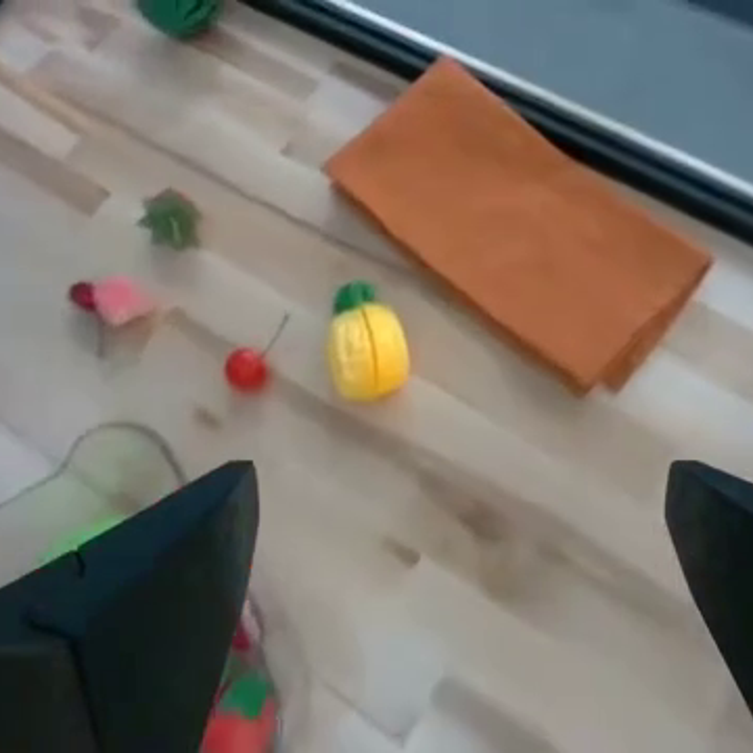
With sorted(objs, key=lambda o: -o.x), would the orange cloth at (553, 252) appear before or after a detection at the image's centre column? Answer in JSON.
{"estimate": "before"}
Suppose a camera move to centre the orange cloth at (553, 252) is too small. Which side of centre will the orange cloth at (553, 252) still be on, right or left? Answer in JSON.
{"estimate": "right"}
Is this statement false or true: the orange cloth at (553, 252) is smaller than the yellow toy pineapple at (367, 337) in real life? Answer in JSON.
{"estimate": "false"}
